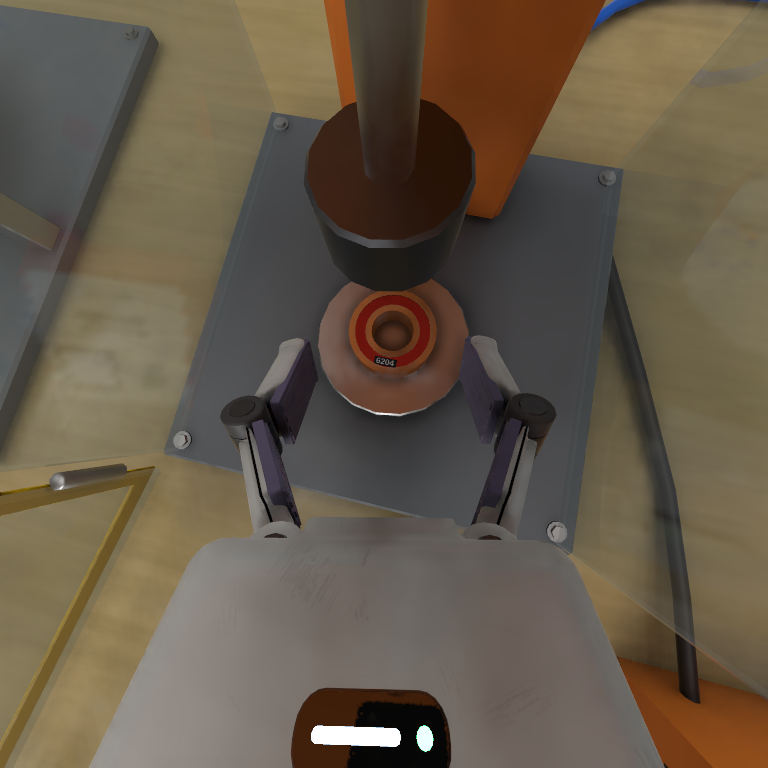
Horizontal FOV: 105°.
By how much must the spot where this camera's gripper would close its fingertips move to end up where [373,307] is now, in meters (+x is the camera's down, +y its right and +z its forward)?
(-0.035, -0.007, 0.021)

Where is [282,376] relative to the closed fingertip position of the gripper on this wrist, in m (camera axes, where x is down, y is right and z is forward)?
(0.004, -0.041, -0.023)

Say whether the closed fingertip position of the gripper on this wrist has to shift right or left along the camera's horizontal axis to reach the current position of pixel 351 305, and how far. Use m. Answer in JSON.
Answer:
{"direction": "left", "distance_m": 0.021}

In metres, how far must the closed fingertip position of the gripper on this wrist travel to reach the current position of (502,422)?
0.056

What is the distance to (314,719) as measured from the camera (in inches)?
1.42

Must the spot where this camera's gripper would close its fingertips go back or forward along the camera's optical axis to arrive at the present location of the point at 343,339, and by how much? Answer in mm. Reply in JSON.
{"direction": "forward", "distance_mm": 34}

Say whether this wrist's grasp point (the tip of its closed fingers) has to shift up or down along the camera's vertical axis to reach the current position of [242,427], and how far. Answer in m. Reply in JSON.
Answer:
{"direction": "down", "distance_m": 0.021}

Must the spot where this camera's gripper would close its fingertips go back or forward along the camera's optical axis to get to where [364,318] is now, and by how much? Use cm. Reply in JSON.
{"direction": "forward", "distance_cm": 2.1}

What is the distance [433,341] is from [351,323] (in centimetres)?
4.5

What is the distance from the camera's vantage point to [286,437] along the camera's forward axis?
115 millimetres

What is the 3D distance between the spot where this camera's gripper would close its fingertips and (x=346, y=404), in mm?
59

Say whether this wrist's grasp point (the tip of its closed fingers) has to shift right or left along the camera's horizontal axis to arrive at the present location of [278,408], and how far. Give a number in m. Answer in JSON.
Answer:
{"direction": "left", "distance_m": 0.040}

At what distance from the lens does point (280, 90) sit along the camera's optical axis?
0.244m

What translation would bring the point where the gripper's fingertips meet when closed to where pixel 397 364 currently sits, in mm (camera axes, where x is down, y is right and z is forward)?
(-3, 6, 17)

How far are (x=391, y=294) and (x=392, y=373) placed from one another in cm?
4.4

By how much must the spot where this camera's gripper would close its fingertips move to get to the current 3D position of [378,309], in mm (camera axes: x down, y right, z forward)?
(-33, -5, 20)

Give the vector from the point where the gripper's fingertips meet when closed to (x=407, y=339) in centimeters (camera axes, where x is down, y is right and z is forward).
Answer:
(-1.9, 1.2, 3.3)

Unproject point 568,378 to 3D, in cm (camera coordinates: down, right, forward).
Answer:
(-0.3, 11.6, 18.3)

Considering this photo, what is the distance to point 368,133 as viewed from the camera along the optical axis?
4.6 centimetres

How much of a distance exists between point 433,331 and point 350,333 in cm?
4.4
